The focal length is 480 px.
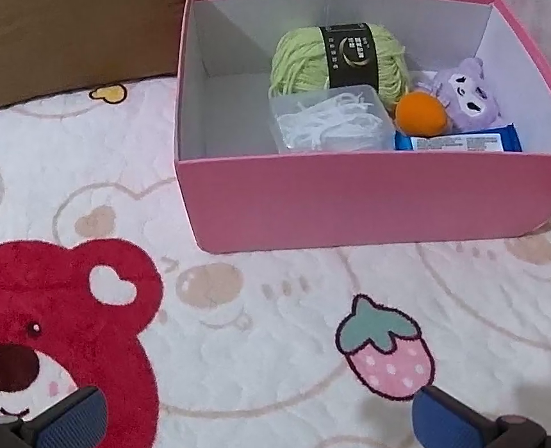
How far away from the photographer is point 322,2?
40.5cm

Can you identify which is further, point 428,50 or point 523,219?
point 428,50

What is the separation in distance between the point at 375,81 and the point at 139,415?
32.3 centimetres

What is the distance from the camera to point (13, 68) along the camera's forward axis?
446 mm

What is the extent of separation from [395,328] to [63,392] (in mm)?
244

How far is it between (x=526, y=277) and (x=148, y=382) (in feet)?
1.01

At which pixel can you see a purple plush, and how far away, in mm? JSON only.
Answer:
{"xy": [471, 92], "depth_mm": 416}

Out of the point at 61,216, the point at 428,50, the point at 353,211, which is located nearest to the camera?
the point at 353,211

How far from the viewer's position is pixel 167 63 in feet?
1.51

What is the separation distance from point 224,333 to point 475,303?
19.3 cm

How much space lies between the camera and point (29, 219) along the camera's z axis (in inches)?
15.11

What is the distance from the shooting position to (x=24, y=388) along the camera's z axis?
303mm

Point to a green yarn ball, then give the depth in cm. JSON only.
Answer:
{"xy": [337, 57], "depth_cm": 39.0}

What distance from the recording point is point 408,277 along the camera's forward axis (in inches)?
14.07

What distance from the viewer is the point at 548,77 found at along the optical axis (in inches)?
13.56

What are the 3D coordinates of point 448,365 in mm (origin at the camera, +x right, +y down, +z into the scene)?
(126, 98, 320)

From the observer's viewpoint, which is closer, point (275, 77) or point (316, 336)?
point (316, 336)

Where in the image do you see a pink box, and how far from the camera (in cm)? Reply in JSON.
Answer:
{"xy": [378, 201], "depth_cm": 32.1}

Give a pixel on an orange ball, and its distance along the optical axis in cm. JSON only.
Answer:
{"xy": [421, 113], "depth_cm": 38.2}

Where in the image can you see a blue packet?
[459,141]

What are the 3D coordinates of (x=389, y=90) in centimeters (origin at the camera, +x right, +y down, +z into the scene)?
(9.9, -11.8, 40.3)

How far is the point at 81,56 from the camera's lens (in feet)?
1.47
